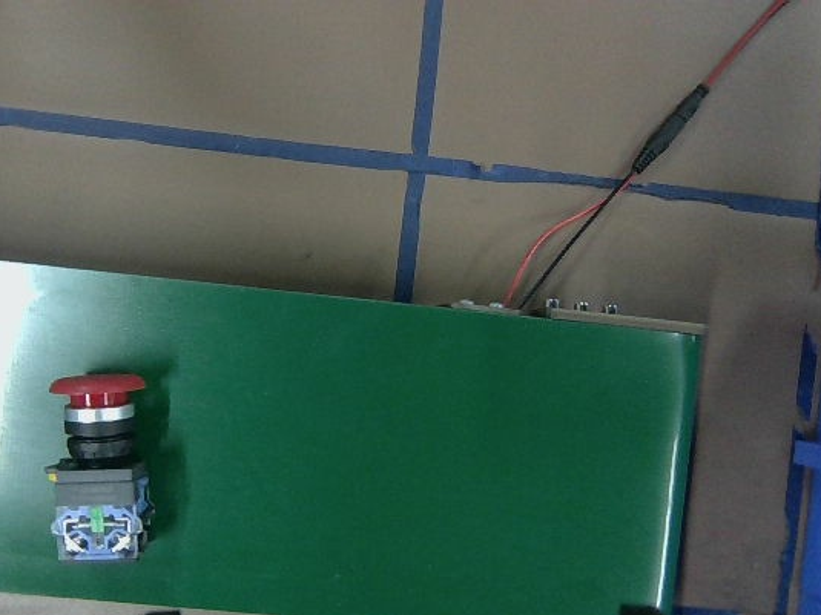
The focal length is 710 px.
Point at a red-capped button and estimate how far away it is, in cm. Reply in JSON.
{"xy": [97, 390], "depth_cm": 31.0}
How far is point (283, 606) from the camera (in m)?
0.331
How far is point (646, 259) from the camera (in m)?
0.403
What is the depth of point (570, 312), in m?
0.332
